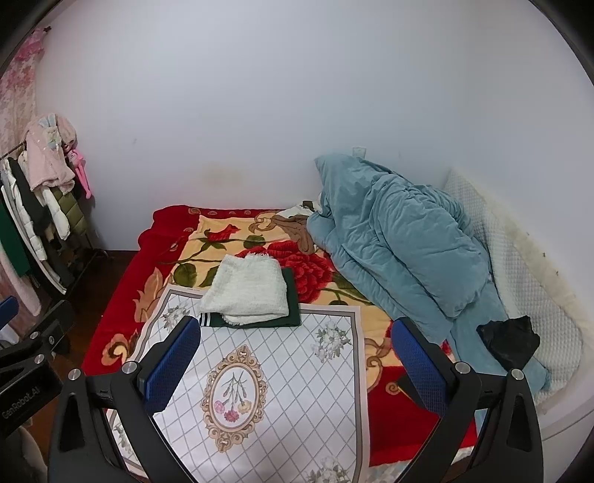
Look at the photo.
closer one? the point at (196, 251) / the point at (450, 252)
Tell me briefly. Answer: The point at (450, 252), I think.
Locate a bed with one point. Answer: (123, 297)
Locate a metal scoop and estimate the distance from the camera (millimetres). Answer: I don't see a metal scoop.
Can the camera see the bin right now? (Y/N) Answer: N.
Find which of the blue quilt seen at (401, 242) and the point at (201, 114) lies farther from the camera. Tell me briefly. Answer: It's the point at (201, 114).
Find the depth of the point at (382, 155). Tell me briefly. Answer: It's 1204 millimetres away.
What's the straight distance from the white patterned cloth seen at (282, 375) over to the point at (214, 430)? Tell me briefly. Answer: Around 296 millimetres, point to point.
